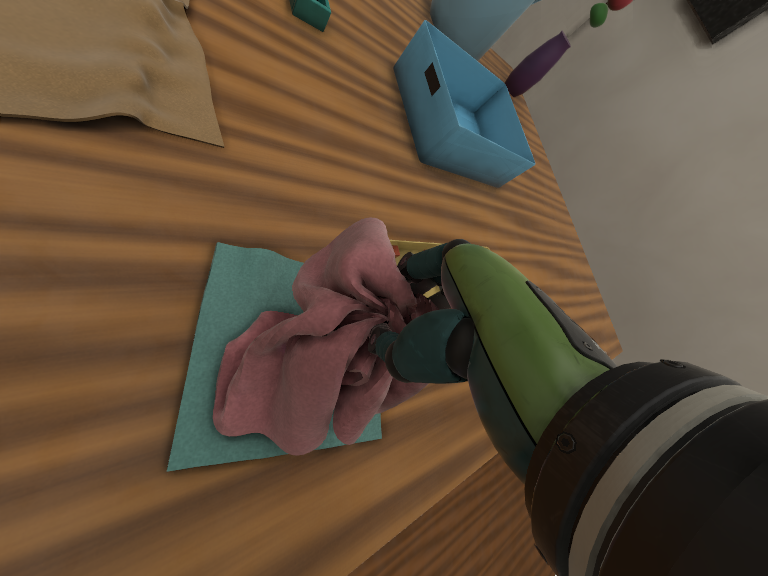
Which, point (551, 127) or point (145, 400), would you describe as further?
point (551, 127)

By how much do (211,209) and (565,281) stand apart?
89.4 cm

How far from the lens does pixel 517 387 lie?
72mm

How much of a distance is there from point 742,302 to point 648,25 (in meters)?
1.25

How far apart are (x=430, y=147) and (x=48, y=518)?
2.010ft

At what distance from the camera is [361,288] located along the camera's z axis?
0.576 ft

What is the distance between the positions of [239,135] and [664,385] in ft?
1.35

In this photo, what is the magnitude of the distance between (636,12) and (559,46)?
80.6cm

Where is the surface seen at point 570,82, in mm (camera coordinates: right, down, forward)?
(995, -1096, 1458)

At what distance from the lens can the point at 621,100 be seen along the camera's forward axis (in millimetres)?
1303

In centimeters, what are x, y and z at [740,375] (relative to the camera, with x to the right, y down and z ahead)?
(139.8, 34.3, 107.2)

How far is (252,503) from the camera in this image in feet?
0.77

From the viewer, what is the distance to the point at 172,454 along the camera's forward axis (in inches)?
8.33

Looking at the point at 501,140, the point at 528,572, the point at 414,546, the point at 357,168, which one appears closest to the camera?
the point at 357,168

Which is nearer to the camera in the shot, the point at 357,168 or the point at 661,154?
the point at 357,168

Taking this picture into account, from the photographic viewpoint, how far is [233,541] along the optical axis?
222 mm

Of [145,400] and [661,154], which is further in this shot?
[661,154]

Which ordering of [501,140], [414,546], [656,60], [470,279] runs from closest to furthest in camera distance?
[470,279] < [501,140] < [414,546] < [656,60]

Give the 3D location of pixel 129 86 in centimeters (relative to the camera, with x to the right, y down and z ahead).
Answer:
(-24.5, -19.4, 26.3)

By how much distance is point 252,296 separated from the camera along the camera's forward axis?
280mm

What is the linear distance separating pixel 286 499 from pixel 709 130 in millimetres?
1834

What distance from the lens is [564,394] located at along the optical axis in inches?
2.61

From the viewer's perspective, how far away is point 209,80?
0.33 m
